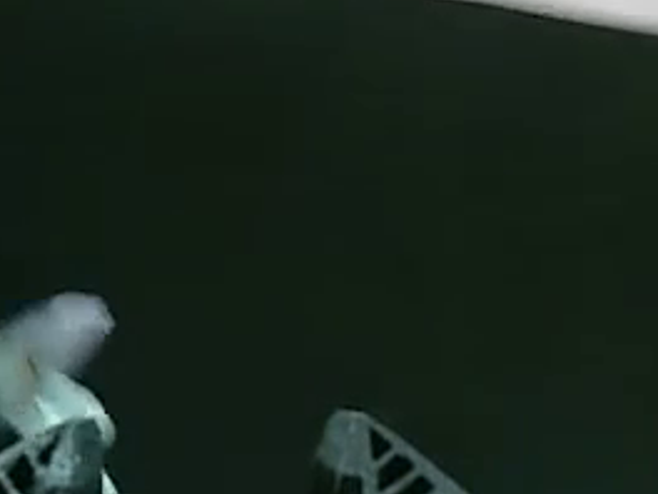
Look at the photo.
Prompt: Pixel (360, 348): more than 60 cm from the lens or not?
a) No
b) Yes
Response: a)

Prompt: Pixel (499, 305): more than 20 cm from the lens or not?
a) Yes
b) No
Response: a)

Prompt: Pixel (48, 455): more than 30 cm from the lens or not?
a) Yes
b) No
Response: b)

